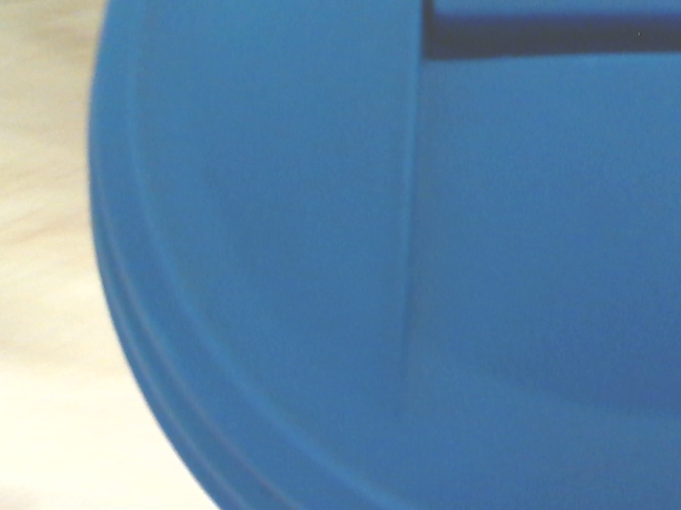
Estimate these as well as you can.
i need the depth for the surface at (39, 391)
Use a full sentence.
From where the picture was taken, the surface at (39, 391) is about 39.2 centimeters away.
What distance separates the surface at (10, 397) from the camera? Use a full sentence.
In this image, the depth of the surface at (10, 397) is roughly 39.2 centimeters.
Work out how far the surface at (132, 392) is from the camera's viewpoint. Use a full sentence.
The distance between the lens and the surface at (132, 392) is 39.2 centimeters.
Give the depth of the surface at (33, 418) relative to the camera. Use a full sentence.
The depth of the surface at (33, 418) is 39.0 centimeters.
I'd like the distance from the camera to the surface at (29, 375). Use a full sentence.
Measured from the camera, the surface at (29, 375) is 39.3 centimeters away.
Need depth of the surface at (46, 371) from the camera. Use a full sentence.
The camera is separated from the surface at (46, 371) by 39.4 centimeters.
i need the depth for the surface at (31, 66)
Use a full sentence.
The surface at (31, 66) has a depth from the camera of 42.4 centimeters.
